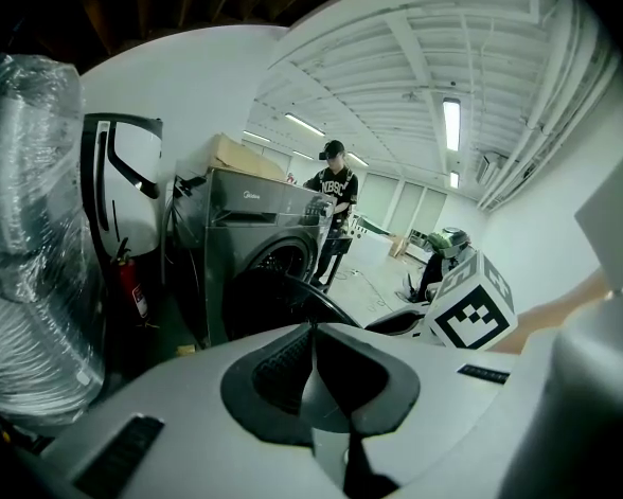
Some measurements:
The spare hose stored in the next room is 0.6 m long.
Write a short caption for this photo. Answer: Gripper view of a workshop with a washing machine
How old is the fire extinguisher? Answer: The photo can't show how old the fire extinguisher is.
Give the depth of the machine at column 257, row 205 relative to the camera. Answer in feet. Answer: Approx. 1.3 feet
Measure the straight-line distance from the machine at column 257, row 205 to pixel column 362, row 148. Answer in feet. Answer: Approx. 16.9 feet
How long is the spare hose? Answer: 0.6 m
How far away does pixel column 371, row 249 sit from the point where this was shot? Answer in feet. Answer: Approx. 11.0 feet
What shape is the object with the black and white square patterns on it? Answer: A cube
